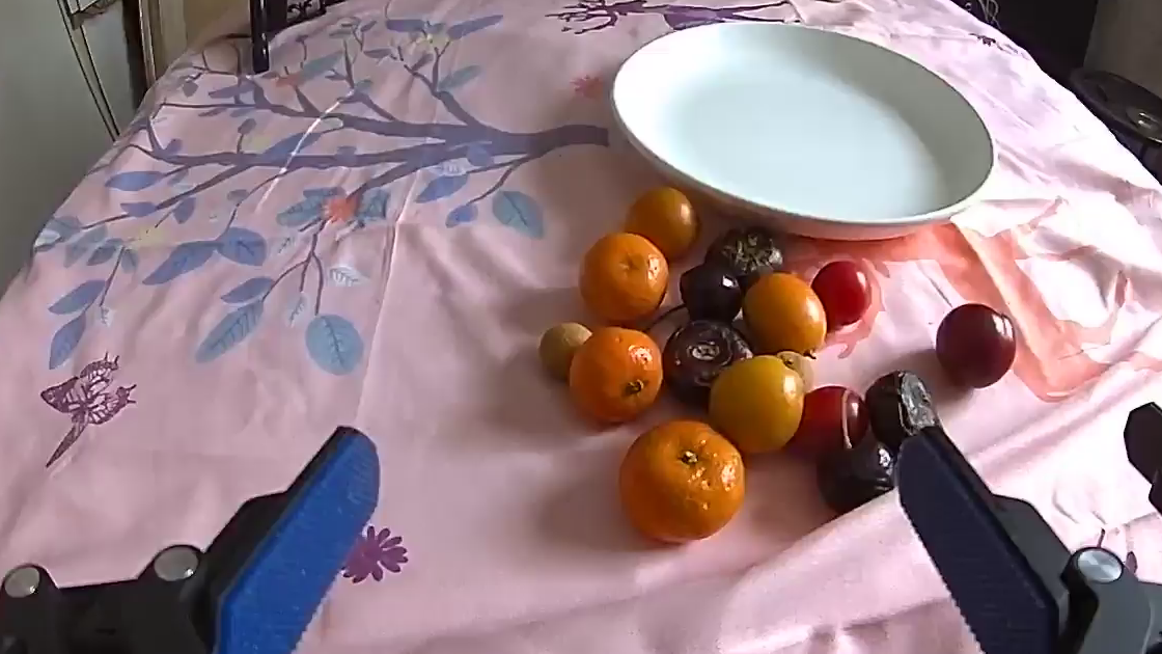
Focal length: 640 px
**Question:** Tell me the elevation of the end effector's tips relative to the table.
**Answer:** 11.1 cm

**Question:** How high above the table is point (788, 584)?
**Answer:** 2.7 cm

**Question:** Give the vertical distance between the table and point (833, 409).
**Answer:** 2.2 cm

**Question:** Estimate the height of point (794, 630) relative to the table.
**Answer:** 2.1 cm

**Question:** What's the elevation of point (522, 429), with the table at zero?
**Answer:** 0.0 cm

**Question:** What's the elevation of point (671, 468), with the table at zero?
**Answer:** 3.1 cm

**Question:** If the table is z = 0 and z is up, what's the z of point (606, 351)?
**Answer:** 3.2 cm

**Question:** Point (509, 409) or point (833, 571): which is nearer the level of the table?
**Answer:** Point (509, 409)

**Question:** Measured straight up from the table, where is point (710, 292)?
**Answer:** 1.8 cm

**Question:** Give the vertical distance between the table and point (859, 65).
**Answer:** 1.8 cm

